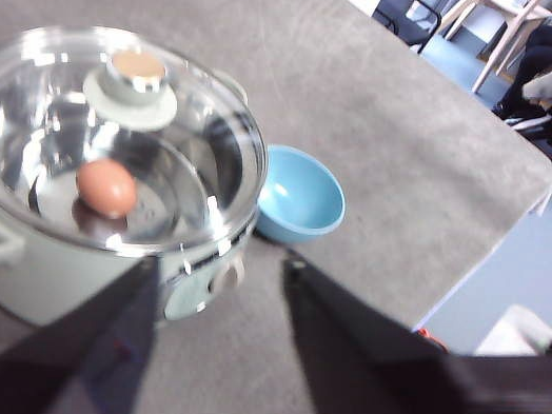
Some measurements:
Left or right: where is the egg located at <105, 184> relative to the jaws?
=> Left
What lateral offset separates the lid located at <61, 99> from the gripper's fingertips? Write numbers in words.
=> Left fifteen centimetres
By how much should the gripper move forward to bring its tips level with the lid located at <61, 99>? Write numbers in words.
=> Thirty-two centimetres
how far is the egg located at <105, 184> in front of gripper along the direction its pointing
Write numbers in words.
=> Twenty-eight centimetres
